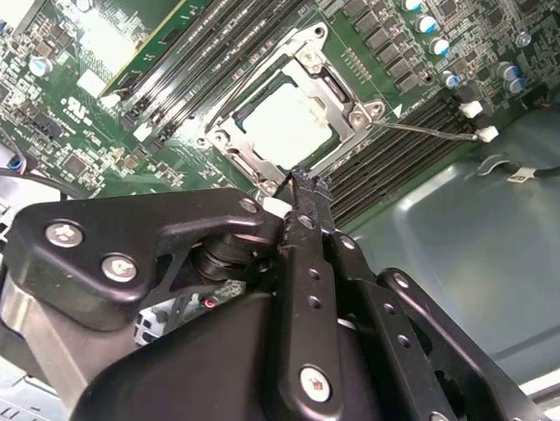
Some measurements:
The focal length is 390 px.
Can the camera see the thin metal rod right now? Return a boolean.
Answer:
true
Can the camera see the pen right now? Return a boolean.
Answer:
false
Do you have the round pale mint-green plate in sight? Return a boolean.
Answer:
false
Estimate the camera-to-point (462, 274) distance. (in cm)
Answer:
About 19.6 centimetres.
